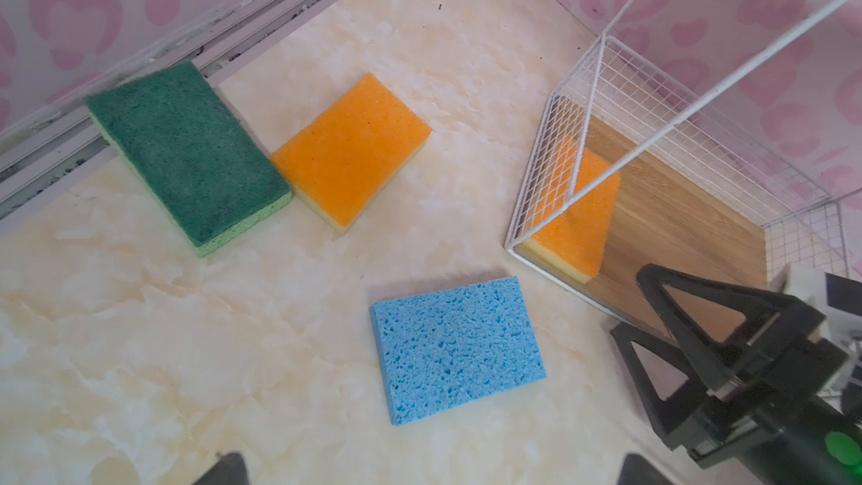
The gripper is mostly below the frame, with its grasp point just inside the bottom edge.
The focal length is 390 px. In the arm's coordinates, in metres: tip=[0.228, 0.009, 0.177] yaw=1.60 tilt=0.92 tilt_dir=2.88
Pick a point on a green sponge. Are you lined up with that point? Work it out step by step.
Green sponge: pixel (165, 119)
Where the gripper would land if lowered straight down: (326, 451)
Gap right in the picture ≈ -0.125 m
Gap up in the picture ≈ 0.188 m
Picture right, in the arm's axes = (cos(yaw), sin(yaw)) = (cos(1.60), sin(1.60)) = (-0.029, 1.000)
Picture up, in the arm's axes = (-sin(yaw), cos(yaw)) = (-1.000, -0.029)
Move = gap right * picture right + gap up * picture up = -0.125 * (-0.029, 1.000) + 0.188 * (-1.000, -0.029) = (-0.184, -0.130) m
Target = tip + move = (0.228, 0.009) + (-0.184, -0.130) = (0.044, -0.121) m
Distance to move = sqrt((-0.184)^2 + (-0.130)^2) = 0.225 m
Lined up (within 0.02 m)? 0.225 >= 0.02, so no
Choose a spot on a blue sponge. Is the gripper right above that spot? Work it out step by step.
Blue sponge: pixel (457, 343)
Where the gripper would land if lowered straight down: (326, 451)
Gap right in the picture ≈ 0.082 m
Gap up in the picture ≈ 0.064 m
Picture right, in the arm's axes = (cos(yaw), sin(yaw)) = (cos(1.60), sin(1.60)) = (-0.029, 1.000)
Picture up, in the arm's axes = (-sin(yaw), cos(yaw)) = (-1.000, -0.029)
Move = gap right * picture right + gap up * picture up = 0.082 * (-0.029, 1.000) + 0.064 * (-1.000, -0.029) = (-0.066, 0.080) m
Target = tip + move = (0.228, 0.009) + (-0.066, 0.080) = (0.162, 0.089) m
Distance to move = sqrt((-0.066)^2 + 0.080^2) = 0.104 m
Lined up (within 0.02 m)? 0.104 >= 0.02, so no
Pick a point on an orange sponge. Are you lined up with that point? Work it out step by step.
Orange sponge: pixel (566, 243)
Where the gripper would land if lowered straight down: (326, 451)
Gap right in the picture ≈ 0.175 m
Gap up in the picture ≈ 0.143 m
Picture right, in the arm's axes = (cos(yaw), sin(yaw)) = (cos(1.60), sin(1.60)) = (-0.029, 1.000)
Picture up, in the arm's axes = (-sin(yaw), cos(yaw)) = (-1.000, -0.029)
Move = gap right * picture right + gap up * picture up = 0.175 * (-0.029, 1.000) + 0.143 * (-1.000, -0.029) = (-0.148, 0.171) m
Target = tip + move = (0.228, 0.009) + (-0.148, 0.171) = (0.080, 0.180) m
Distance to move = sqrt((-0.148)^2 + 0.171^2) = 0.226 m
Lined up (within 0.02 m)? 0.226 >= 0.02, so no
